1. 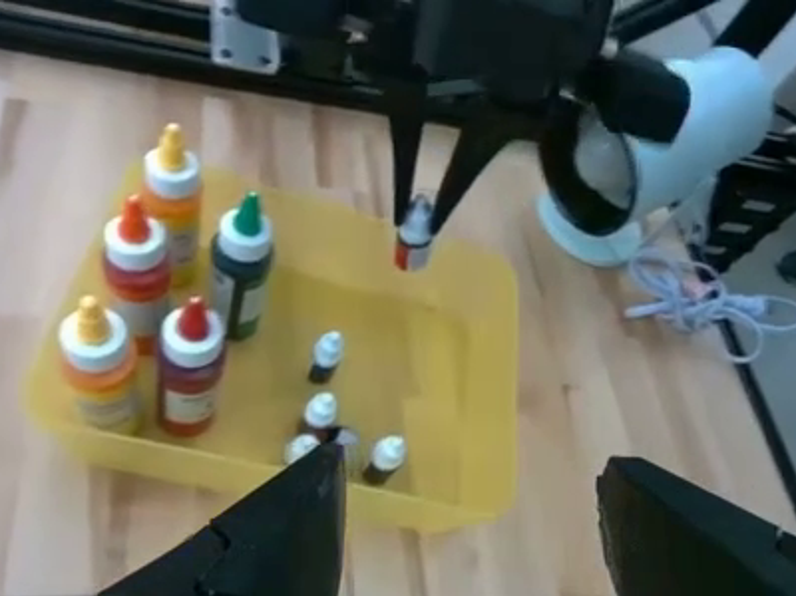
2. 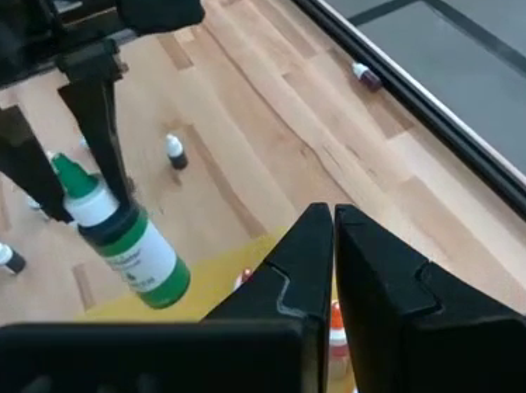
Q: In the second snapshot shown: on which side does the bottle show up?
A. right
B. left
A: B. left
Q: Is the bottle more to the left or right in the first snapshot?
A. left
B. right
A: A. left
